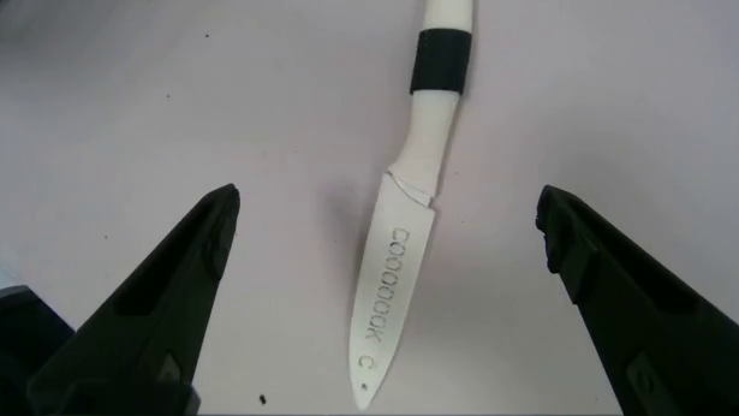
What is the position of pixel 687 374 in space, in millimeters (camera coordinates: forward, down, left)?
(67, 28, -54)

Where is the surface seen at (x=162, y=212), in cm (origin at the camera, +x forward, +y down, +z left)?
(18.7, 0.2, 9.9)

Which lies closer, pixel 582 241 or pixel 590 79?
pixel 582 241

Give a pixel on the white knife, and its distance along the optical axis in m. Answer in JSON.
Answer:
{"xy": [404, 250], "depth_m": 0.180}

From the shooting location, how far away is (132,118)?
0.181m

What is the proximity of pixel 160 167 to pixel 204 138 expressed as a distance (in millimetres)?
26

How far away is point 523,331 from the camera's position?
18.4 cm

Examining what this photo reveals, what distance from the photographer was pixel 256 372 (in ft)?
0.637

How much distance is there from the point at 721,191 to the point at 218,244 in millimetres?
201

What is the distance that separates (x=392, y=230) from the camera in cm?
17.9

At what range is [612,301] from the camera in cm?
8.8

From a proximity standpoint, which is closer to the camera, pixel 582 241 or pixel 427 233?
pixel 582 241

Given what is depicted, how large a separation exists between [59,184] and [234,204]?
13.2 cm

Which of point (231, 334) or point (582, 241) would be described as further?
point (231, 334)

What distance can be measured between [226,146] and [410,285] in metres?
0.106

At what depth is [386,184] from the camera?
0.174 meters

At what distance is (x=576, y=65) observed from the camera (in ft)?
0.537

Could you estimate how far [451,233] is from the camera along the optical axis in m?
0.180
